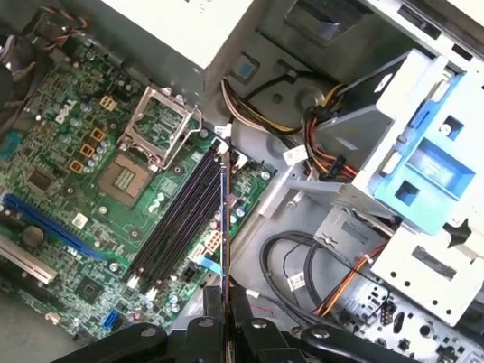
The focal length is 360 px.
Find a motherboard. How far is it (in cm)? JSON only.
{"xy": [92, 222], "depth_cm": 34.8}
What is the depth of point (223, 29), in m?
0.201
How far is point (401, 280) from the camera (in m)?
0.206
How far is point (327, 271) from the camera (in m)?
0.359
